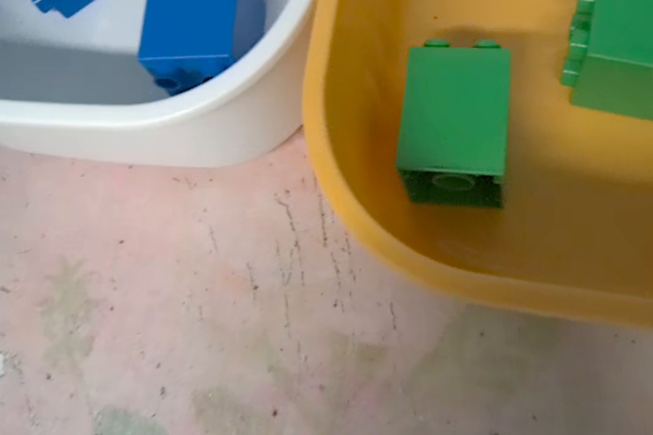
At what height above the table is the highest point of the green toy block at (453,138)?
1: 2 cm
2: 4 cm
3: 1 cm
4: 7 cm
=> 2
